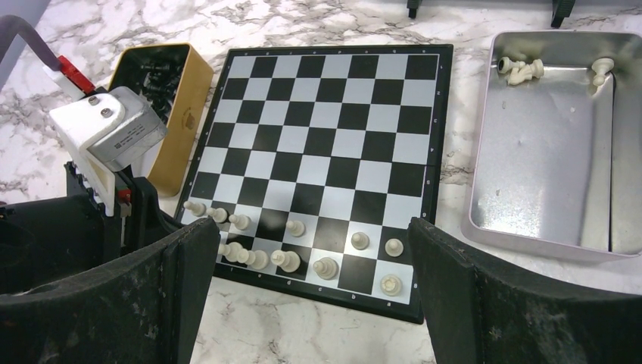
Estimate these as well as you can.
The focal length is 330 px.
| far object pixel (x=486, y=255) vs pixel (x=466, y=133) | pixel (x=466, y=133) |
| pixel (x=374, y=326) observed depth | 29.7 cm |
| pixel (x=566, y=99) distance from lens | 31.2 cm |
